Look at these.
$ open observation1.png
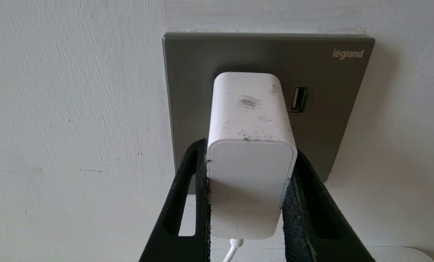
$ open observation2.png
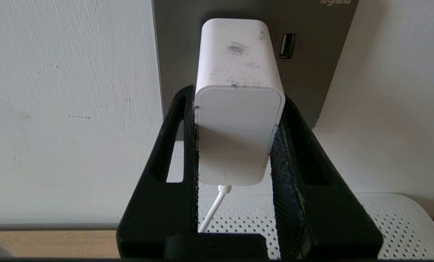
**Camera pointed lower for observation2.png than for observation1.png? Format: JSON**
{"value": "yes"}

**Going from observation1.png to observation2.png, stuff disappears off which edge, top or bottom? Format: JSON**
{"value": "top"}

